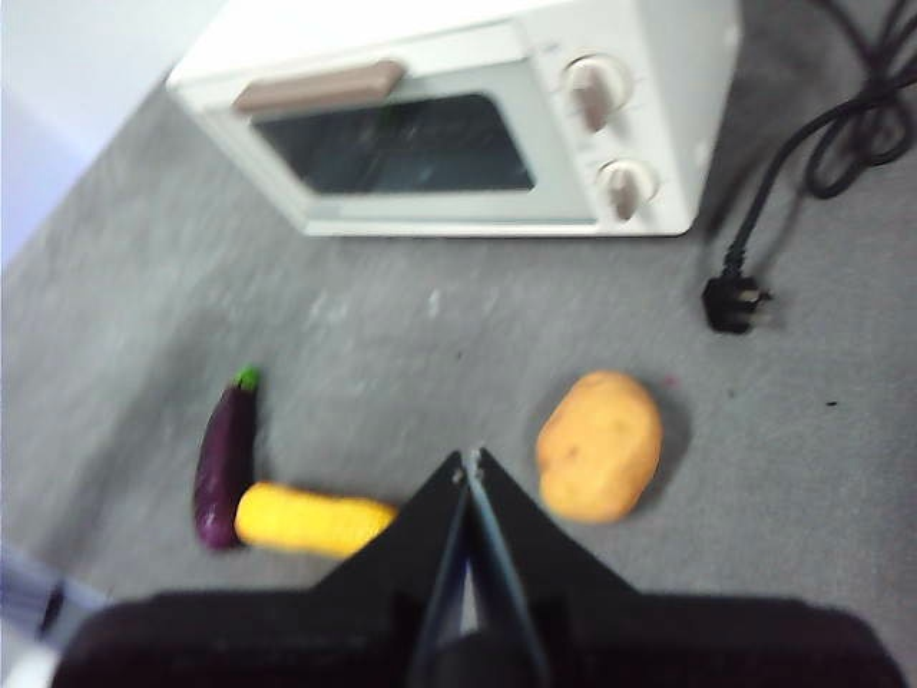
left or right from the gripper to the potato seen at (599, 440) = Right.
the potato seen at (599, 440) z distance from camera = 0.352 meters.
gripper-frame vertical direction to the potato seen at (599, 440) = Down.
